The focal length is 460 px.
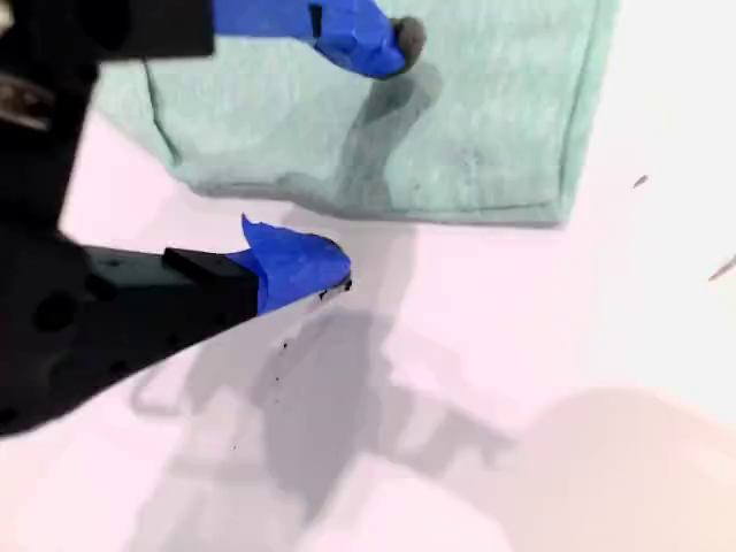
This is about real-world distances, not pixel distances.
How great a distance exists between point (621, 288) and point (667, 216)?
2.6 centimetres

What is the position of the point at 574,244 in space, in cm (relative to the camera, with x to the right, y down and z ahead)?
(6.7, -1.3, 15.0)

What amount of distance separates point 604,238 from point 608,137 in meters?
0.035

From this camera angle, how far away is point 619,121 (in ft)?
0.496

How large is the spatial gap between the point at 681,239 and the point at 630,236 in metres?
0.014

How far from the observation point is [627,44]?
0.505 feet

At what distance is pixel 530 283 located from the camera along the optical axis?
15.3 cm

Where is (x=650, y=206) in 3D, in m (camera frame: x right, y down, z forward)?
(0.089, -0.024, 0.143)

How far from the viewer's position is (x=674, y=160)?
142 mm

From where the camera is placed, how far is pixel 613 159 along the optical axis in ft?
0.491

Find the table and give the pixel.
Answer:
(519,378)

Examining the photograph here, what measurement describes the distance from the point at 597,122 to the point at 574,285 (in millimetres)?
57

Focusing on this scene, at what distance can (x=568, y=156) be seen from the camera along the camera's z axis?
0.147 m

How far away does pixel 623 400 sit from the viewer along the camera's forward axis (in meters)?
0.136

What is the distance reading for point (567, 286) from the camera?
0.148 metres
